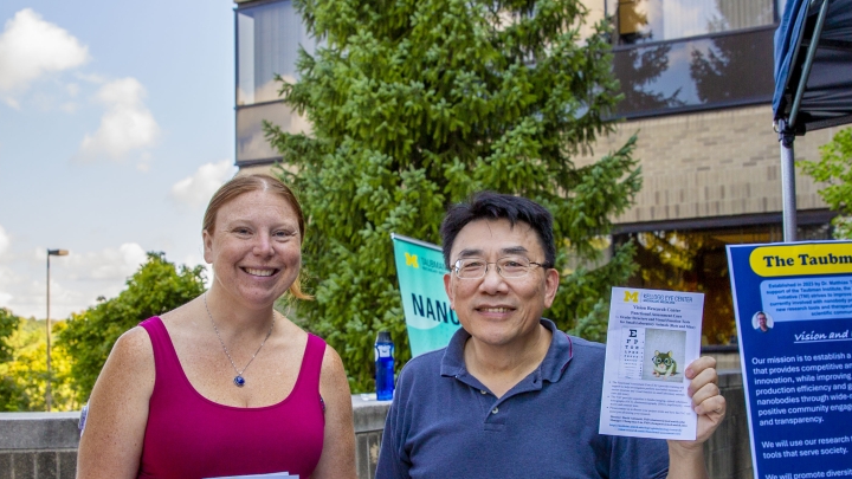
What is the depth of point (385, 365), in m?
4.652
